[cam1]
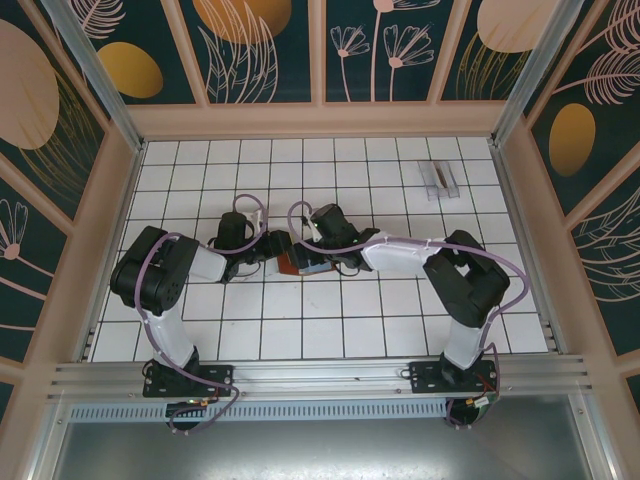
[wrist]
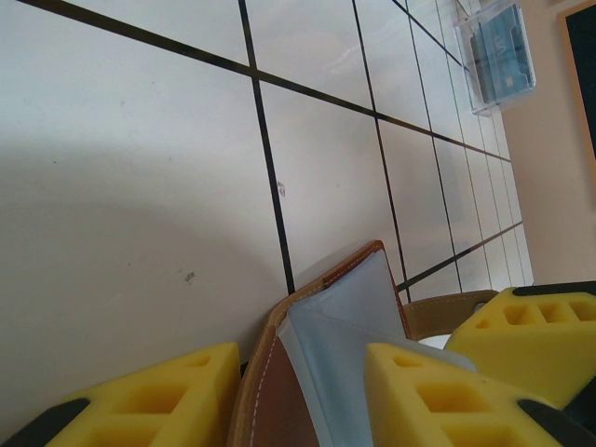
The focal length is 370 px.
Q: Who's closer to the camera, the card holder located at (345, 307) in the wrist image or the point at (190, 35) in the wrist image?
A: point at (190, 35) in the wrist image
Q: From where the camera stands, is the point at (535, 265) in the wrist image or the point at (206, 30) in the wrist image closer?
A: point at (206, 30) in the wrist image
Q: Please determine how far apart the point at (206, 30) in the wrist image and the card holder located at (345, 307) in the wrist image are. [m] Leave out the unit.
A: 0.111
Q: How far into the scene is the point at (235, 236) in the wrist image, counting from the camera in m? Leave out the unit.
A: 0.116
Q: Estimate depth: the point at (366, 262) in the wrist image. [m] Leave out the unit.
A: 0.167
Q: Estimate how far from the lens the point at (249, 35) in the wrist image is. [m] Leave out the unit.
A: 0.137
